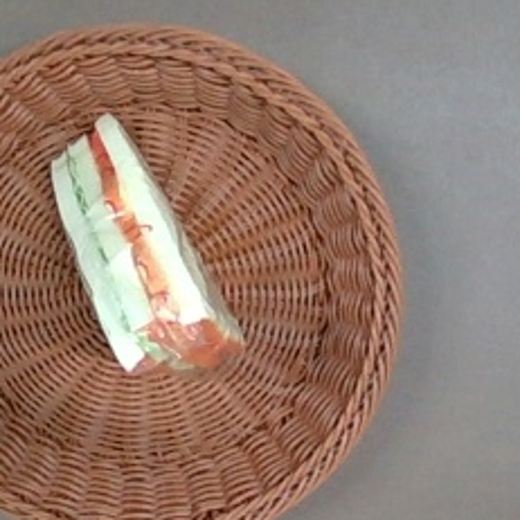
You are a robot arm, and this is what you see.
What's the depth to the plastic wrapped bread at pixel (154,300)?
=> 42 cm
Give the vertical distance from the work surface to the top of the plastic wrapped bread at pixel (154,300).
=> 12 cm
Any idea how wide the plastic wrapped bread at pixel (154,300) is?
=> 6 cm
